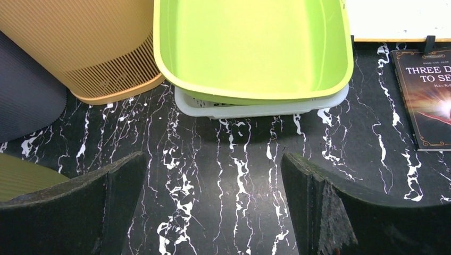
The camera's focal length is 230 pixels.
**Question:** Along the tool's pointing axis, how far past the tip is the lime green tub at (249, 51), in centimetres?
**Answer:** Approximately 29.0 cm

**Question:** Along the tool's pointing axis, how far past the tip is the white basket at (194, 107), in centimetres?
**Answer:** Approximately 17.3 cm

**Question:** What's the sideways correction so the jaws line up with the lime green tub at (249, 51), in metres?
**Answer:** Right by 0.056 m

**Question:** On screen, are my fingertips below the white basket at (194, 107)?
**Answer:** Yes

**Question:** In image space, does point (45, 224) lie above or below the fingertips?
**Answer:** Below

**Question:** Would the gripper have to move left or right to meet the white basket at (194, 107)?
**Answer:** Left

